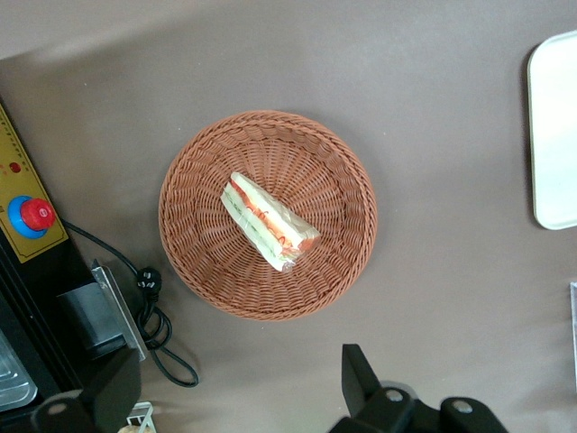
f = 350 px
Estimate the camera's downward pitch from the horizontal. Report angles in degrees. 75 deg
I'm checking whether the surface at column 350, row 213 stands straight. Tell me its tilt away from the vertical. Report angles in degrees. 32 deg
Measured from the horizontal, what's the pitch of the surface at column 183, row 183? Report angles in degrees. 64 deg
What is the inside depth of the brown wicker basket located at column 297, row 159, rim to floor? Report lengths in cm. 4 cm
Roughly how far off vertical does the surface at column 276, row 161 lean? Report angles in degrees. 88 deg
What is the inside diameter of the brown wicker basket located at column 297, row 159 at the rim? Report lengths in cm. 27 cm
